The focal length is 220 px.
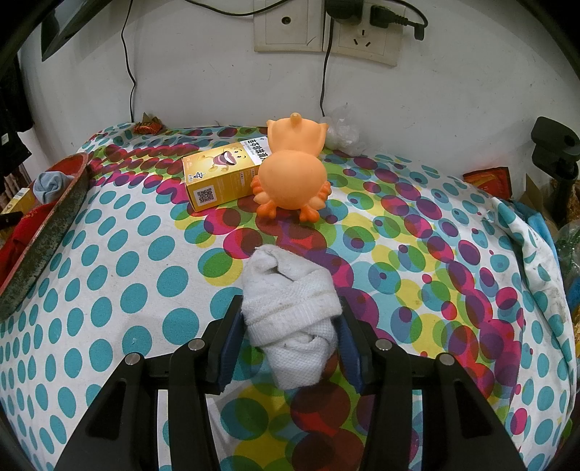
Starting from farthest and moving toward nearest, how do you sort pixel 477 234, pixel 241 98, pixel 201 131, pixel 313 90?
pixel 201 131 → pixel 241 98 → pixel 313 90 → pixel 477 234

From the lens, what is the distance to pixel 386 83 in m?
0.186

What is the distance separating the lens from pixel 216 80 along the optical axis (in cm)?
23.8

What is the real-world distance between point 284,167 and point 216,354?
0.391ft

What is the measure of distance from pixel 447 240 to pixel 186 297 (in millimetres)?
209

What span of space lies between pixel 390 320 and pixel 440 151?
23.6 cm

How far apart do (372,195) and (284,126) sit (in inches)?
3.96

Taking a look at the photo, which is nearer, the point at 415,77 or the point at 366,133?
the point at 415,77

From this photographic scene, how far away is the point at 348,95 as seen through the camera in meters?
0.214

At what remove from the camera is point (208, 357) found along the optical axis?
0.231 feet

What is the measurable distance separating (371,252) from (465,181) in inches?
8.72

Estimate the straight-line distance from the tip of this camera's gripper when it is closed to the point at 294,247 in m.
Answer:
0.043

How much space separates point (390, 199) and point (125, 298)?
23.4 centimetres

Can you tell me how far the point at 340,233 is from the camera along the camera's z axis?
16.2cm

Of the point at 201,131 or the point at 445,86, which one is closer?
the point at 445,86

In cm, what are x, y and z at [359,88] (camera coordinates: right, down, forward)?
(8.2, -18.3, 20.4)

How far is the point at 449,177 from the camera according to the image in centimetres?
22.5

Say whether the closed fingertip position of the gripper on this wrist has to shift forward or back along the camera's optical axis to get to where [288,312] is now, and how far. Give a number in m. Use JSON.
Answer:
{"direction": "back", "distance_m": 0.037}

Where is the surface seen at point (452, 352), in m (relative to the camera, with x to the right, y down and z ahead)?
(0.103, 0.067, 0.101)

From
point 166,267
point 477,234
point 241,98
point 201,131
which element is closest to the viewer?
point 166,267

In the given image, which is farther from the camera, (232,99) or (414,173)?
(232,99)

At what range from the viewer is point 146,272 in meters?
0.138

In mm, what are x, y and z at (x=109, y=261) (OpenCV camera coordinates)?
(-150, 13, 142)

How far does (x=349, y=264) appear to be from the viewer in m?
0.145

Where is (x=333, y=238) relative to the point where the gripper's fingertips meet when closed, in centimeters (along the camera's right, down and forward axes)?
(3.1, -4.2, 3.0)

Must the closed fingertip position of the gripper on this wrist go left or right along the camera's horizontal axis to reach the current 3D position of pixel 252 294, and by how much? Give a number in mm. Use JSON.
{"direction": "left", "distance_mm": 19}

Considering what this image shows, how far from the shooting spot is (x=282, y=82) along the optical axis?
0.736 feet
